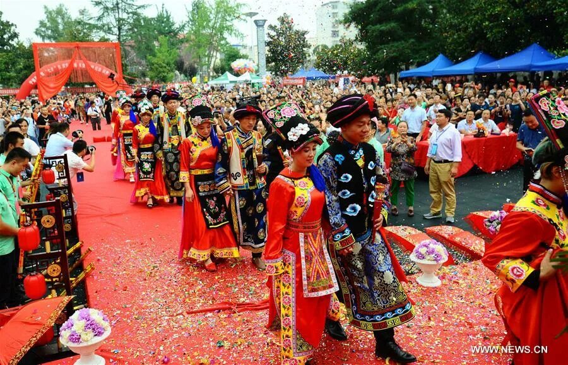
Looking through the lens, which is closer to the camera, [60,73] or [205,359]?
[205,359]

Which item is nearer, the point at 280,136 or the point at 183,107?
the point at 280,136

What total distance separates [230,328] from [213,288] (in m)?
0.97

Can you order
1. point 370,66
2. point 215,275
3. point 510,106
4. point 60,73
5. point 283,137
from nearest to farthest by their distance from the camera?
point 283,137 < point 215,275 < point 510,106 < point 60,73 < point 370,66

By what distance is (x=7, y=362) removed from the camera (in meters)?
2.93

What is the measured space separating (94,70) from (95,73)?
0.14 m

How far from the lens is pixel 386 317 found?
3086mm

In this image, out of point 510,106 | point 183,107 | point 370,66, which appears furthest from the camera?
point 370,66

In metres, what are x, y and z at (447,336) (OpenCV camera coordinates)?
(1.27, 1.20, 3.56)

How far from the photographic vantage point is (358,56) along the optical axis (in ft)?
90.6

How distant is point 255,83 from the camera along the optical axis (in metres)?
33.2

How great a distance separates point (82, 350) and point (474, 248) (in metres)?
4.22

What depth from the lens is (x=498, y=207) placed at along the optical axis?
7508 millimetres

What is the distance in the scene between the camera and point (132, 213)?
25.5 feet

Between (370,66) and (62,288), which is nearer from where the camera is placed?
(62,288)

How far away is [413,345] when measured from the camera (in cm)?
344

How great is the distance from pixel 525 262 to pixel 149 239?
198 inches

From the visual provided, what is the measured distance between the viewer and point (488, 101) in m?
13.5

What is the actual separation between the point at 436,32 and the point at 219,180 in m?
21.6

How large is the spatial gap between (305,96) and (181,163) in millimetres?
15288

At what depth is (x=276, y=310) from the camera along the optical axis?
3.27 metres

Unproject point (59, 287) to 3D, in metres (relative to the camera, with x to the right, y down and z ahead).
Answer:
(-1.96, 0.92, 3.98)

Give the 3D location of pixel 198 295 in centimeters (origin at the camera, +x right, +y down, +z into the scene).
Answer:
(-86, 114, 460)
